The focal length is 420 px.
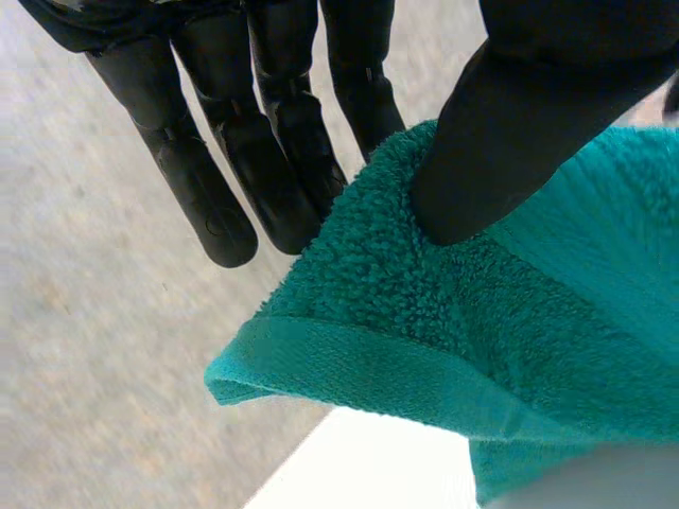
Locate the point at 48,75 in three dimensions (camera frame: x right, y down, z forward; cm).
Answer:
(-39.8, -24.9, 56.2)

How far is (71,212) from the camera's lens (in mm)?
559

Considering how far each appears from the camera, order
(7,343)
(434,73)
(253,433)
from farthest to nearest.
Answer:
(434,73)
(253,433)
(7,343)

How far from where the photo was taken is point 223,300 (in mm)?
623

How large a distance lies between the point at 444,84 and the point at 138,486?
0.84 meters

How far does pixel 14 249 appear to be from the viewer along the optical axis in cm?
53.2

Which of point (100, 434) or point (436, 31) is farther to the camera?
point (436, 31)

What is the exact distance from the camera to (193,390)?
1.956ft

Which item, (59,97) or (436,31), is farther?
(436,31)

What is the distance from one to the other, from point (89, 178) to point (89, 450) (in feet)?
1.20

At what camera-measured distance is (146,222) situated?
1.946 feet

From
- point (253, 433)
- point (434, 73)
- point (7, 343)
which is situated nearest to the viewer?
point (7, 343)

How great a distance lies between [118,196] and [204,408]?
0.33 m

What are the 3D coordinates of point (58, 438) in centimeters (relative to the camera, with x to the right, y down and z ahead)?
(-36.3, 23.3, 53.2)

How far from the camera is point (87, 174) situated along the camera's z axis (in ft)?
1.87

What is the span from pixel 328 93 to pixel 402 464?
0.58m

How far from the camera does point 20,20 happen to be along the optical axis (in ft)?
1.82

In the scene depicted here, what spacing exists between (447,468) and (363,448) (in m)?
0.15

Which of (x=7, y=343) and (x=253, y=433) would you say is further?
(x=253, y=433)

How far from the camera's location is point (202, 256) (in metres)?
0.62

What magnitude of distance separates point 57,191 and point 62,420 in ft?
0.99

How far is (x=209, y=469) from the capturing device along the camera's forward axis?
1.951ft

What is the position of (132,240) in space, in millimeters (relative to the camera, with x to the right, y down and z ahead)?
(-294, -25, 584)
